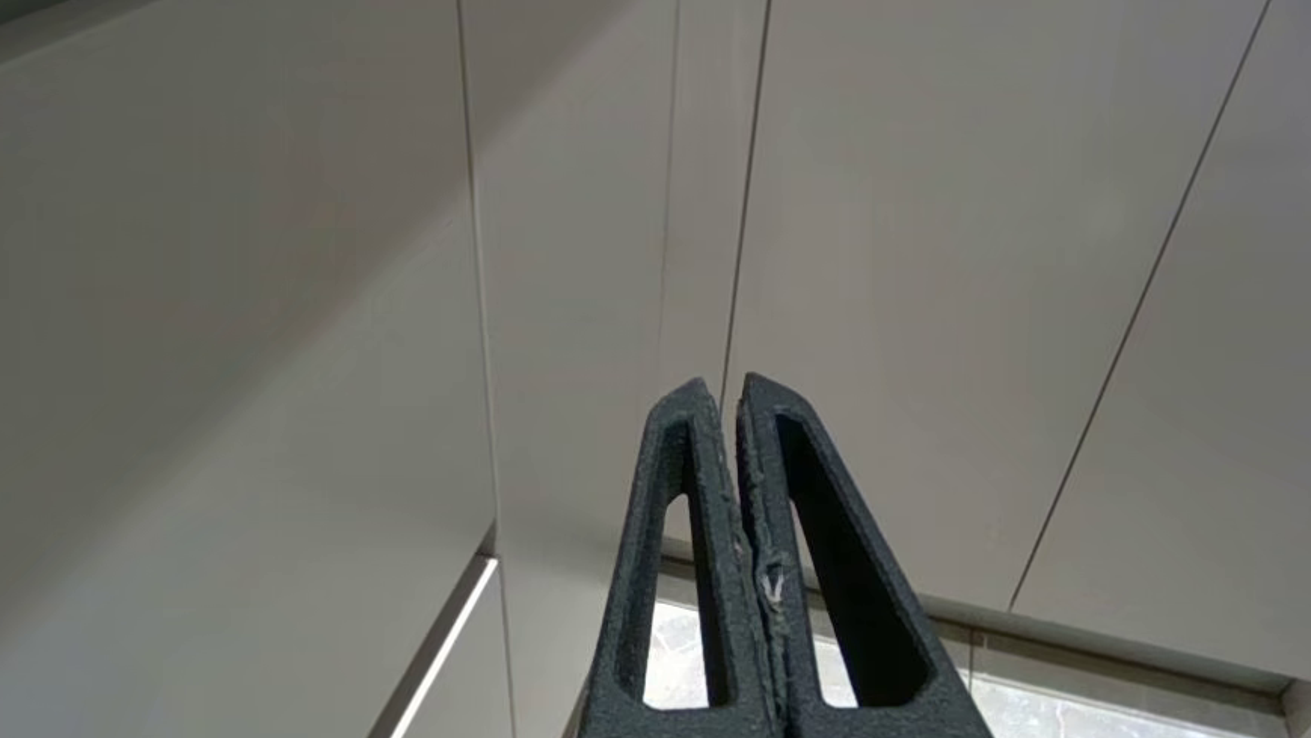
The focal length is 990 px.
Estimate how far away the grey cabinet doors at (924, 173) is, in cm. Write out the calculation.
Real size ~ 32.0 cm
Edge pixels: (761, 104), (1151, 270)
Apparent size = sqrt((1151 - 761)**2 + (270 - 104)**2) = 424 px
Depth = focal length * real size / apparent size = 990 * 32.0 / 424 = 74.7 cm
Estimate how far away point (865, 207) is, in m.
0.767
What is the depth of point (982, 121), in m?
0.703
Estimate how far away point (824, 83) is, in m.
0.716
